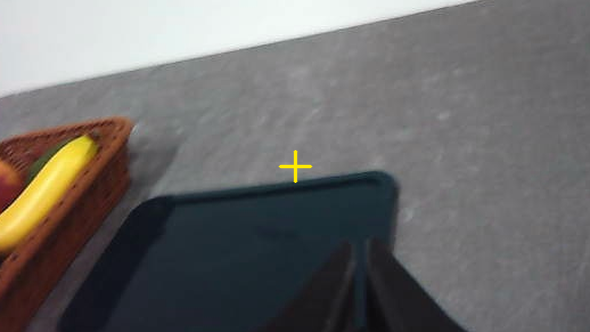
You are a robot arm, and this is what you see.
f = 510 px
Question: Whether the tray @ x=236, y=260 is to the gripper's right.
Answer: No.

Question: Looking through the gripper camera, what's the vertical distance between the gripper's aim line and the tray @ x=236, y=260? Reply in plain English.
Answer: The up/down offset of the tray @ x=236, y=260 from the tool axis, in the gripper's frame, is 0.177 m down.

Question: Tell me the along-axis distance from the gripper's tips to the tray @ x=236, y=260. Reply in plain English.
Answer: The along-axis distance from the fingertips to the tray @ x=236, y=260 works out to 0.250 m.

